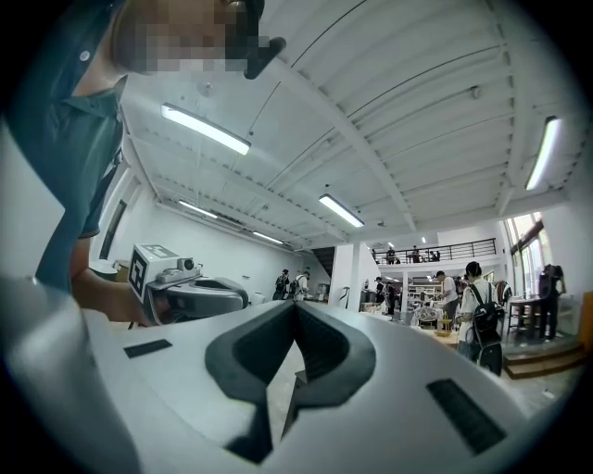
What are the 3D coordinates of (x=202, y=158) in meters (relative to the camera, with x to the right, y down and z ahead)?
(-1.676, -1.329, 1.997)

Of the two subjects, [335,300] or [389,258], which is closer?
[335,300]

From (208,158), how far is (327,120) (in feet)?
6.732

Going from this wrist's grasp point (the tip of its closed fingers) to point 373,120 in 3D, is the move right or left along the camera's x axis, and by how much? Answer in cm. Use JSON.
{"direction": "right", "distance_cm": 78.2}

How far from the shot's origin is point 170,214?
148.38 inches

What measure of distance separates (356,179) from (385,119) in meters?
0.982

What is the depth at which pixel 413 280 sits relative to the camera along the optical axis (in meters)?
5.881

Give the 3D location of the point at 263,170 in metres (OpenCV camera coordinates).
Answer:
(-0.579, -1.067, 2.187)

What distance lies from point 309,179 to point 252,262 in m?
3.839

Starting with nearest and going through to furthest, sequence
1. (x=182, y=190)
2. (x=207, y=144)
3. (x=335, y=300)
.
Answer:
1. (x=207, y=144)
2. (x=182, y=190)
3. (x=335, y=300)

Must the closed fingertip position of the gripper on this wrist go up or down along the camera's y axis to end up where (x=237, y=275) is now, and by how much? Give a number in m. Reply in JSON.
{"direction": "down", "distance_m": 1.429}

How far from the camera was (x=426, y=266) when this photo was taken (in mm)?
5250

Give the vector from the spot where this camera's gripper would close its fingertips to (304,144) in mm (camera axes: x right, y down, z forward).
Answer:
(83, -1187, 1486)

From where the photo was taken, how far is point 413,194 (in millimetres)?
1900

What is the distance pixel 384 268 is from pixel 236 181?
7447 mm

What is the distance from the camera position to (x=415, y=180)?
1632 mm

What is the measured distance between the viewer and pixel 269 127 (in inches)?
55.68

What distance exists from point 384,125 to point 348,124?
15.70 inches

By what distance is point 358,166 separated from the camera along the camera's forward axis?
1738mm

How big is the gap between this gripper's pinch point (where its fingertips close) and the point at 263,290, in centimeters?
557.1

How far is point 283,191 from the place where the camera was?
2650 mm

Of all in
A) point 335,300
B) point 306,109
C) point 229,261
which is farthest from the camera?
point 229,261

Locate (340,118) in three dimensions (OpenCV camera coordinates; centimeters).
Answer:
(40.2, -111.2, 107.9)

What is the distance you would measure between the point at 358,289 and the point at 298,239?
7.893 feet

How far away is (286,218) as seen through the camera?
3885 millimetres

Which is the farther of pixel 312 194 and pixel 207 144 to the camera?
pixel 312 194

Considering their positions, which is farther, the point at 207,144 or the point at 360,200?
the point at 360,200
